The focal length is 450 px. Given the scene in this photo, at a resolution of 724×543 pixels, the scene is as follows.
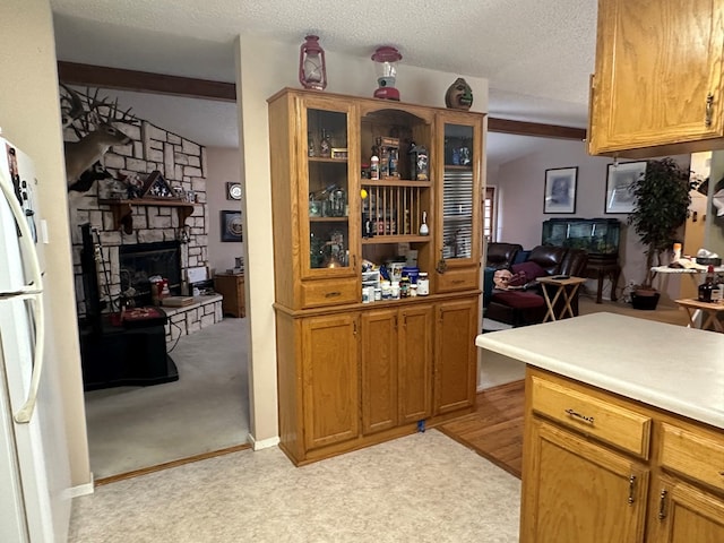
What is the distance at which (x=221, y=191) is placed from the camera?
261 inches

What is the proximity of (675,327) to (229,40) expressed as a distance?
2.73m

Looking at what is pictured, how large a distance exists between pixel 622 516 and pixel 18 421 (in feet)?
6.21

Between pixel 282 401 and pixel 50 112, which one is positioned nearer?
pixel 50 112

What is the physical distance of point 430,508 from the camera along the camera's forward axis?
225 centimetres

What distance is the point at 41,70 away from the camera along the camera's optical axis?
2.18m

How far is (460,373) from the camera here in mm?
3162

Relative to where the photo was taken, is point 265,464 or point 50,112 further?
point 265,464

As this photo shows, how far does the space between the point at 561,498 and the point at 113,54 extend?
343 centimetres

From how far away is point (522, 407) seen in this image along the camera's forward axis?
340cm

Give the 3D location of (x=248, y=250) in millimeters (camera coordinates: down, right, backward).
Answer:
(-125, -681, -2725)

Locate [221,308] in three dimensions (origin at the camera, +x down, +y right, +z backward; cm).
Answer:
(51, -197, -635)

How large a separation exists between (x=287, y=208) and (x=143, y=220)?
3588 millimetres

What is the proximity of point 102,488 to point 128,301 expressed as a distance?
8.90 feet

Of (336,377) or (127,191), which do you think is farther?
(127,191)

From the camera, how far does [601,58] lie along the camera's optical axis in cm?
176

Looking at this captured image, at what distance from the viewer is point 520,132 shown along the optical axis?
564 centimetres

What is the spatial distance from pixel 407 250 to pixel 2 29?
2.45 m

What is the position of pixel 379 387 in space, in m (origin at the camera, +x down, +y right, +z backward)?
(0.72, 0.11, -2.84)

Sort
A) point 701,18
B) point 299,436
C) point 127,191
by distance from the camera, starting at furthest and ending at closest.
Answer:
point 127,191 > point 299,436 > point 701,18

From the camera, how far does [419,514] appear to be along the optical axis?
7.25ft

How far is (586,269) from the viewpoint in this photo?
7.30 meters

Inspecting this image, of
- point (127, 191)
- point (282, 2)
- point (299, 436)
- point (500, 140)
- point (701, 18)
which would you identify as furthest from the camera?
point (500, 140)
